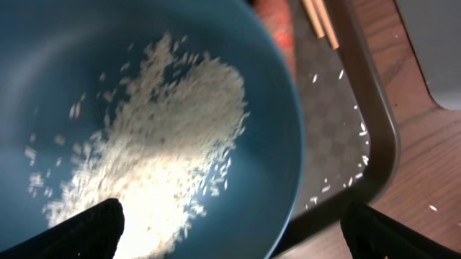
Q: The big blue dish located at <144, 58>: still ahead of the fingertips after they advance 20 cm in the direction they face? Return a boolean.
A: false
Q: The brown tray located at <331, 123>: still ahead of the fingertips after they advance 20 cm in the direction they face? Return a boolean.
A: false
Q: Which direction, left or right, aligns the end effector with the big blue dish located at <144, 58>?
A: left
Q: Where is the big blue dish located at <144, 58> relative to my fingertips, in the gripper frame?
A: 5.6 cm left / 4.7 cm up / 8.4 cm forward
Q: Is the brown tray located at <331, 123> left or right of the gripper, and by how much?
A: 7.9 cm right
